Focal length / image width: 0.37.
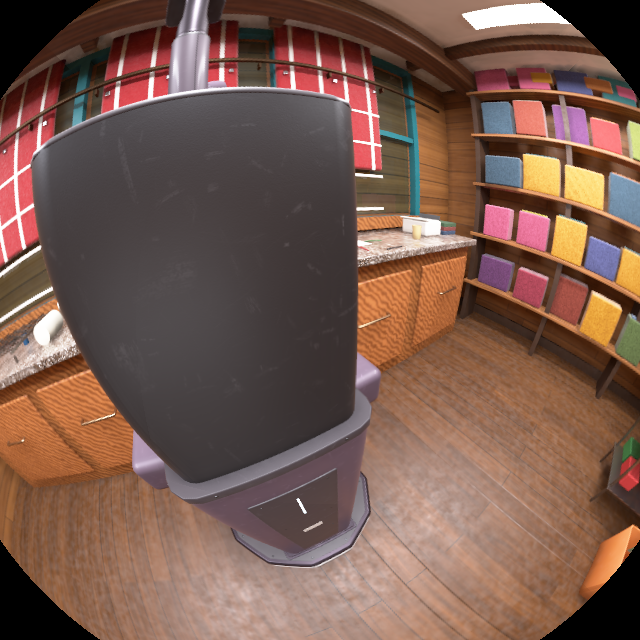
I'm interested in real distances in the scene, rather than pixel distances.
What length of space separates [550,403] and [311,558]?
6.304 feet

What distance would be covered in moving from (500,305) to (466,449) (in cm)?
182.9

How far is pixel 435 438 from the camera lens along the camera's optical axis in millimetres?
1148

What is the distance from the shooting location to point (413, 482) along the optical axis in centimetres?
93.7

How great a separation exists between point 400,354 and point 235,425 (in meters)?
1.727

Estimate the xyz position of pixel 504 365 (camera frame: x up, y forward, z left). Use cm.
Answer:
(-39.6, 156.9, -160.5)

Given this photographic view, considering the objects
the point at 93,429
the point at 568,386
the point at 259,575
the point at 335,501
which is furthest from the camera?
the point at 568,386

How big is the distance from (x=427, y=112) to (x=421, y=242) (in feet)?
5.719

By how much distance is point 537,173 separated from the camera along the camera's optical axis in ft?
3.405

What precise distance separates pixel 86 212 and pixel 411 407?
5.340 ft

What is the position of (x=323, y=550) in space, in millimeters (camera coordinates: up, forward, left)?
(-805, 534, -12)

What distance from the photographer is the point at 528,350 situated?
65.67 inches

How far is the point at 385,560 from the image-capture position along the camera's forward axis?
59.9 cm

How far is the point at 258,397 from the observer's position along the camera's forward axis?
0.171 meters

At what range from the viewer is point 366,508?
0.674m

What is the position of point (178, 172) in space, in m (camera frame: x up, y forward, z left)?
(0.074, 0.086, 0.071)

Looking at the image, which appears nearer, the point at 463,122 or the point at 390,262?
the point at 390,262

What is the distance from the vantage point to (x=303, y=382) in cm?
18.9

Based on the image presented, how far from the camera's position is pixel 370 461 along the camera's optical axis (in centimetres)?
108.9

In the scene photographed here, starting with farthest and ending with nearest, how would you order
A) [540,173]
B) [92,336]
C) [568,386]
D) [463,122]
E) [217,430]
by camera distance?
[463,122], [568,386], [540,173], [217,430], [92,336]

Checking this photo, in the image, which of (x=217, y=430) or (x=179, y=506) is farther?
(x=179, y=506)

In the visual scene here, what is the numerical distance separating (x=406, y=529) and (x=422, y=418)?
0.714 meters
